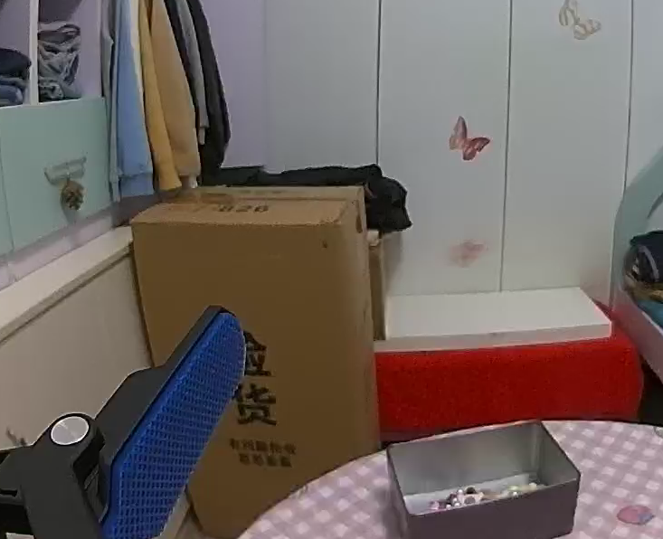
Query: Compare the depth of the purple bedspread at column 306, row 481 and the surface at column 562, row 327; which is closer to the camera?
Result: I don't see a purple bedspread.
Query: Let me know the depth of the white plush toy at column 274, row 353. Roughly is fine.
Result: I can't tell, because I don't see any white plush toy.
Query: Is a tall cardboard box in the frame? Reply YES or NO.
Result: YES
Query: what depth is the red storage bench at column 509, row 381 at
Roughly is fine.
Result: Around 1.5 m.
